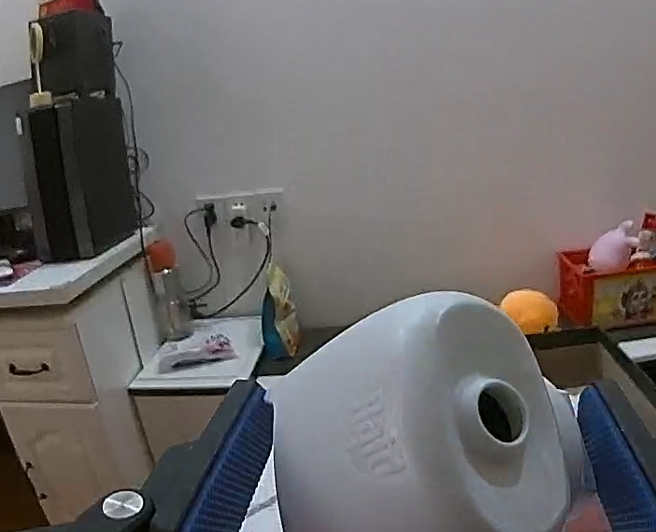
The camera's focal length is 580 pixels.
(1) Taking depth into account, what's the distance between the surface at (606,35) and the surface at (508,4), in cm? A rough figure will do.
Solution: 28
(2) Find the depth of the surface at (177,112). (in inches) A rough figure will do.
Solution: 58
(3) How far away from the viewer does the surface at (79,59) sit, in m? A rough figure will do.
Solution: 1.20
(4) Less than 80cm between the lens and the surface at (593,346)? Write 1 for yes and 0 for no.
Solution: 1
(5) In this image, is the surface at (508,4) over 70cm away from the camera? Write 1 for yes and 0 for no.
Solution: 1
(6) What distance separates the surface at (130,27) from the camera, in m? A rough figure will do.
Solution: 1.41
